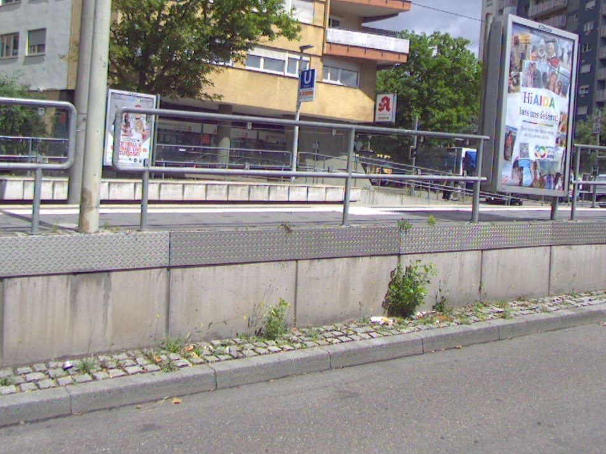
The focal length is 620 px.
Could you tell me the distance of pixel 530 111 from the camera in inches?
289

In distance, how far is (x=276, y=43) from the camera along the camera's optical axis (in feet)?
101

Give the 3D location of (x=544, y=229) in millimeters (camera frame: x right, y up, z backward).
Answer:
(2739, -11, -7469)

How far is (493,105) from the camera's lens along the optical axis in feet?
22.7

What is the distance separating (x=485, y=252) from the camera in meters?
6.91

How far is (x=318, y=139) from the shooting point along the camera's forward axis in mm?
34557

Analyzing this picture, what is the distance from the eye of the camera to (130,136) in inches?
615

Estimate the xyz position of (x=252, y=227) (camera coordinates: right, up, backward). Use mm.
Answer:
(-418, -1, -5088)

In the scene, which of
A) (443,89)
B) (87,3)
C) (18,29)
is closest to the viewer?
(87,3)

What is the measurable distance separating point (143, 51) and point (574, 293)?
69.0ft

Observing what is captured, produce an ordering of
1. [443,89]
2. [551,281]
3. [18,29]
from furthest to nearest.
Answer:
1. [443,89]
2. [18,29]
3. [551,281]

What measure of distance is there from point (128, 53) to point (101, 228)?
20386mm

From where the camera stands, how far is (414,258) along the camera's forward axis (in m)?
6.28

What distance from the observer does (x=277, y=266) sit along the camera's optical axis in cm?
527

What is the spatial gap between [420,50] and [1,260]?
40291 millimetres

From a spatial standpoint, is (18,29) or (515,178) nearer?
(515,178)

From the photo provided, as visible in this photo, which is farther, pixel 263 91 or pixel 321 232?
pixel 263 91

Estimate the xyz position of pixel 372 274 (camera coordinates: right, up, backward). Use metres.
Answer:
(0.63, -0.41, -5.92)

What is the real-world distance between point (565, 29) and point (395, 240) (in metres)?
3.42

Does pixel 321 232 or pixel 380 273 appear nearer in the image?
pixel 321 232

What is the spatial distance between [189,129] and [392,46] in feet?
39.1

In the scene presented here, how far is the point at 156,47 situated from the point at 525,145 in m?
18.3

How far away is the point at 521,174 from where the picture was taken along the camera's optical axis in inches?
287
